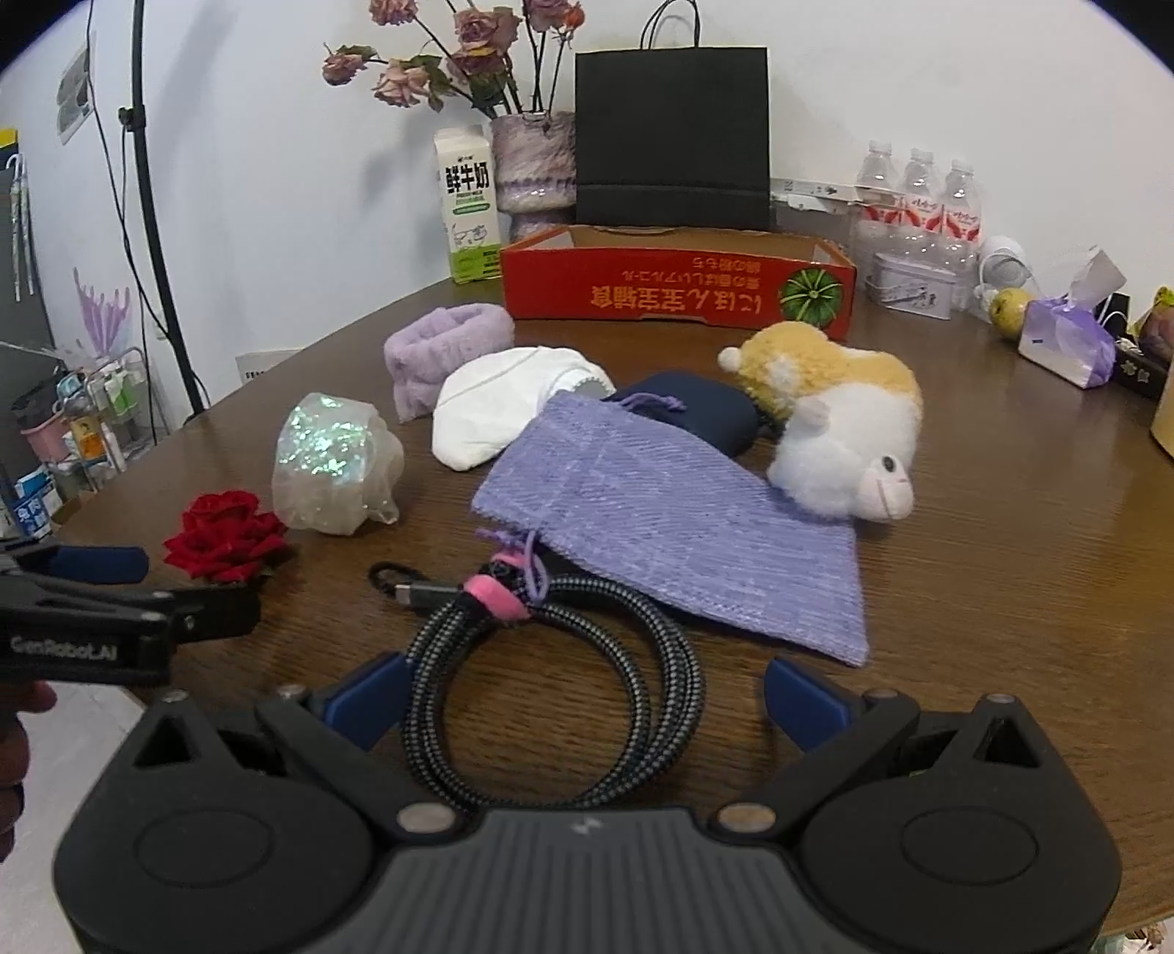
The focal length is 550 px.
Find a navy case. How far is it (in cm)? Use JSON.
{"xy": [705, 418], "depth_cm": 25.1}
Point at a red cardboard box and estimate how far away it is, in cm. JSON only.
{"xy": [679, 282], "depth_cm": 44.4}
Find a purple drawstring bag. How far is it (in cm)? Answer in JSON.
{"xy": [661, 514], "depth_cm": 20.4}
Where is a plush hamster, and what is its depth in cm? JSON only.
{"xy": [837, 418], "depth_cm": 19.9}
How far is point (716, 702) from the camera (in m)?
0.160
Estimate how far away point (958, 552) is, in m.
0.208
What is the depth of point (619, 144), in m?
0.572
